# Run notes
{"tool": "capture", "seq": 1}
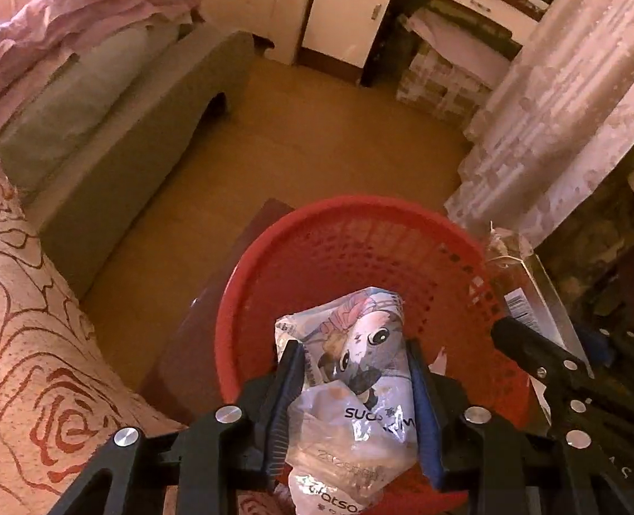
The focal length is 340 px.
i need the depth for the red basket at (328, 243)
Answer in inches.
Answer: 9.4
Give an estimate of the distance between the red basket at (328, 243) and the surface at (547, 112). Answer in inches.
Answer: 23.6
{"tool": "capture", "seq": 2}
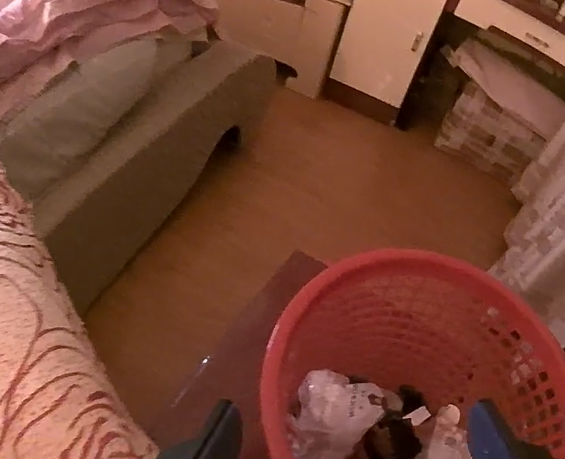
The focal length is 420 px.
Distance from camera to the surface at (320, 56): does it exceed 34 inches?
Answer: yep
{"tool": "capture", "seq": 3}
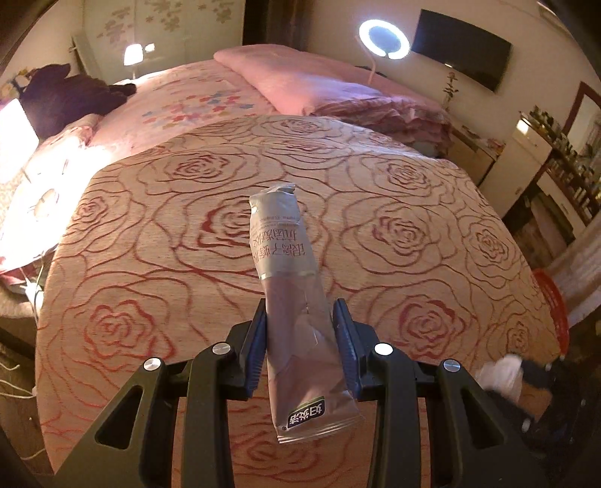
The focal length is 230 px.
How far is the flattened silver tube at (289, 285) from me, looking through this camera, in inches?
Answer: 4.4
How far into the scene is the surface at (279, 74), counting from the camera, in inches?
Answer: 24.9
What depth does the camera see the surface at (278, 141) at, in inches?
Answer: 11.5
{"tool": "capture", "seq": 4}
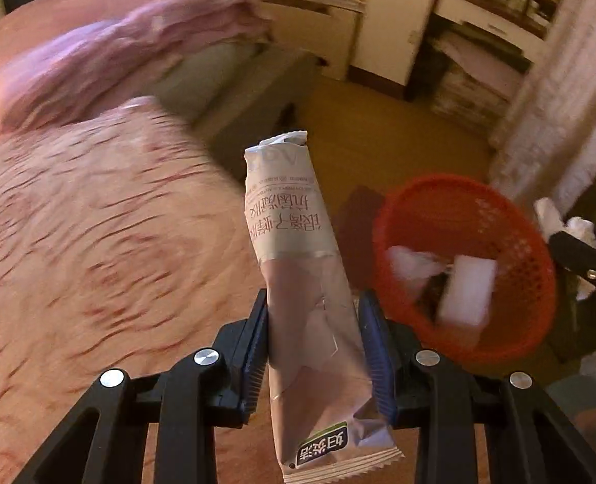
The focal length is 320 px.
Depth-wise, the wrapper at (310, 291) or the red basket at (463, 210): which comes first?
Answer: wrapper
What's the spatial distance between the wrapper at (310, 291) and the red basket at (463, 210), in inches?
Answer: 11.5
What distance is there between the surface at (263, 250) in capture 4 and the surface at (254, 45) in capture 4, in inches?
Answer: 39.6
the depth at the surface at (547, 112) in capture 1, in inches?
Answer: 20.7
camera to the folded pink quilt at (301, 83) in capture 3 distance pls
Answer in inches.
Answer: 22.4
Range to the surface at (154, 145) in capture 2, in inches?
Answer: 31.1
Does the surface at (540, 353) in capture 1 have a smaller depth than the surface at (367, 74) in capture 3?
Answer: yep
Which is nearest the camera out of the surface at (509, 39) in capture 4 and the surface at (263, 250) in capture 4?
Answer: surface at (263, 250) in capture 4
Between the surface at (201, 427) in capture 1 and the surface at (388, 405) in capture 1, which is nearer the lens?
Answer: surface at (201, 427) in capture 1
